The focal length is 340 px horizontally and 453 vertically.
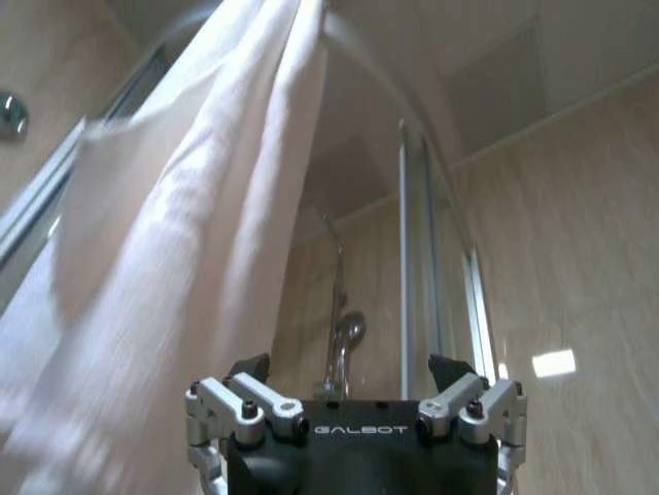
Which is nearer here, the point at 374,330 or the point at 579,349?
the point at 579,349

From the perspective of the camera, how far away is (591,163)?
0.922 metres

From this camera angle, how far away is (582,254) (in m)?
0.824

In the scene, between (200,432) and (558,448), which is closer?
(200,432)

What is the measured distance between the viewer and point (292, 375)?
1.217m

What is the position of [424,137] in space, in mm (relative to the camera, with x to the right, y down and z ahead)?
(226, -204, 797)

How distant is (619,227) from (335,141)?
87.3 centimetres

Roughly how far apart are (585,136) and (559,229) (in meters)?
0.260

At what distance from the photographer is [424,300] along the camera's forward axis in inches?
21.57

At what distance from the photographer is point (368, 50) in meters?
0.705

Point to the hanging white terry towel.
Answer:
[175,258]

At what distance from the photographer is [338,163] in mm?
1326

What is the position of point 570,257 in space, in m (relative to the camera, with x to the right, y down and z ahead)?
(0.612, 0.012, 0.838)

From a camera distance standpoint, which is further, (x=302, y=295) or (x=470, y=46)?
(x=302, y=295)

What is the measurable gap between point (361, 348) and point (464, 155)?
642 mm

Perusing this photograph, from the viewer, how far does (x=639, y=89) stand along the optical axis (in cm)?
94.6

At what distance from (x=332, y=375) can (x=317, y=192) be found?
0.589 meters

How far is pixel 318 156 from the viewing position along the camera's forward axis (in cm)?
131.5
